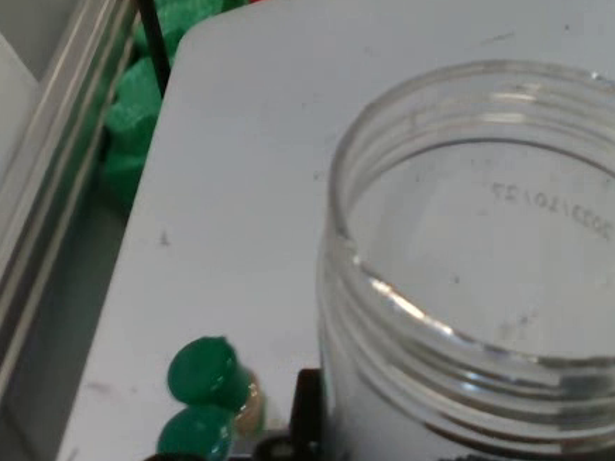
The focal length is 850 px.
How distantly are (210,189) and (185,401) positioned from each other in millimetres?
287

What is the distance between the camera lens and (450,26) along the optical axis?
0.675 m

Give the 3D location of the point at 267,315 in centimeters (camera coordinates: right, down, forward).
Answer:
(-2.6, 5.4, 54.3)

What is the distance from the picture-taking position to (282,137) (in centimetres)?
66.4

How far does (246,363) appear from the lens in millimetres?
522

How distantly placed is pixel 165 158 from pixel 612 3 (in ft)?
1.171

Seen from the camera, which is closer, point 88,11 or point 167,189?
point 167,189

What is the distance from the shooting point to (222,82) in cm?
74.8

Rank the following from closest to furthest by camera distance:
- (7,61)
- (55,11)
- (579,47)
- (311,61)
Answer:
(579,47), (311,61), (7,61), (55,11)

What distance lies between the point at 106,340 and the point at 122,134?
1.134 ft

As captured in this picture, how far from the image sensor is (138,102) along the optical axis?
887 mm

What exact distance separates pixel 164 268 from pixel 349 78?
0.700ft

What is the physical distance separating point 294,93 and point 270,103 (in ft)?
0.070

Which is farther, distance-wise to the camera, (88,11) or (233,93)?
(88,11)

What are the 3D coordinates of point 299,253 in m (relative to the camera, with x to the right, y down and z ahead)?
(-0.005, 0.015, 0.570)

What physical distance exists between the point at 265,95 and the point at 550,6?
23.0 centimetres

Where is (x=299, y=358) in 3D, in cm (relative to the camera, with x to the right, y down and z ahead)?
(-0.5, 7.7, 50.9)

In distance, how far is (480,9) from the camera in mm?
676

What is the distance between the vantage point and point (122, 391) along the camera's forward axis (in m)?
0.545

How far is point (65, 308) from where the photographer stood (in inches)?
34.12

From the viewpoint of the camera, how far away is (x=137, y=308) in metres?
0.593

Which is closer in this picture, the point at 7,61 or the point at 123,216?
the point at 7,61

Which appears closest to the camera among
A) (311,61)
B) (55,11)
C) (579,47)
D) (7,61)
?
(579,47)
